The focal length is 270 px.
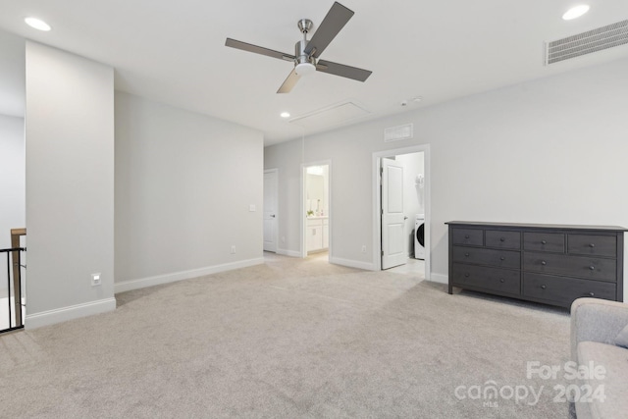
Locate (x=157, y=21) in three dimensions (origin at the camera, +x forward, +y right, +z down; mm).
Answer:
(2176, -1260, -1517)

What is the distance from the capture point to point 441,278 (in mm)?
3891

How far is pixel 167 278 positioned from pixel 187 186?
1379 mm

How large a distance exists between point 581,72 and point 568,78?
0.36ft

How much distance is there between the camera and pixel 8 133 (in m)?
4.29

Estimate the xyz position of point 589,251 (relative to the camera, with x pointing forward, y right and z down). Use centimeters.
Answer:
(258, 263, 40)

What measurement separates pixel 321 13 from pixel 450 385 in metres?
2.72

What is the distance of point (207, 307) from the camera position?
9.66 ft

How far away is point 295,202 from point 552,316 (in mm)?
4473

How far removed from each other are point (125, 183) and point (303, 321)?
9.61ft

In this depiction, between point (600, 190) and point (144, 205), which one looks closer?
point (600, 190)

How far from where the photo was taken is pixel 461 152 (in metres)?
3.72

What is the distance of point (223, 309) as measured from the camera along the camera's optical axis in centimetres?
289

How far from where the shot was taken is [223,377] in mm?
1740

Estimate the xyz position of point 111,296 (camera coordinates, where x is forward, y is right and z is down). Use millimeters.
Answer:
(2896, -2172, 936)

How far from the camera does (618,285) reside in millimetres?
2467

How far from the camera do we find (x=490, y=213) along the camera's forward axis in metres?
3.50

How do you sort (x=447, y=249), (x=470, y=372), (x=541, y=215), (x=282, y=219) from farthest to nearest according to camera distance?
(x=282, y=219), (x=447, y=249), (x=541, y=215), (x=470, y=372)

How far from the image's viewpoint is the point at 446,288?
3.57m

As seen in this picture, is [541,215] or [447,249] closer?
[541,215]

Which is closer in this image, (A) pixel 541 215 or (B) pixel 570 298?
(B) pixel 570 298

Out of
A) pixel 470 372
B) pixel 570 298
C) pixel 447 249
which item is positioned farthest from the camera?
pixel 447 249

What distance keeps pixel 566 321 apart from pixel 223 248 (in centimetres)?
446
